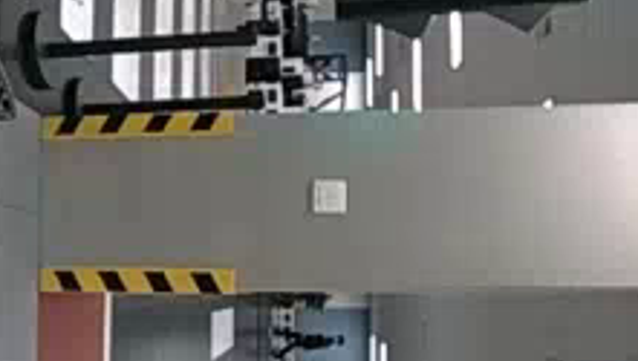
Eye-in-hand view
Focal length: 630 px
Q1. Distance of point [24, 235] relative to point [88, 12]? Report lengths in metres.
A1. Approximately 1.306 metres.

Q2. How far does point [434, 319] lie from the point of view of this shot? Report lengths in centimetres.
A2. 792.6 centimetres.

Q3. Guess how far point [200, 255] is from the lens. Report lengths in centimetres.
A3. It's 234.8 centimetres away.

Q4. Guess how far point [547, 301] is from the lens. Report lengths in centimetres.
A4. About 443.2 centimetres.

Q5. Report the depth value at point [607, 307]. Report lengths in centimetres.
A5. About 355.8 centimetres from the camera.

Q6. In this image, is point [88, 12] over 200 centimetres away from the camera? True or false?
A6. true

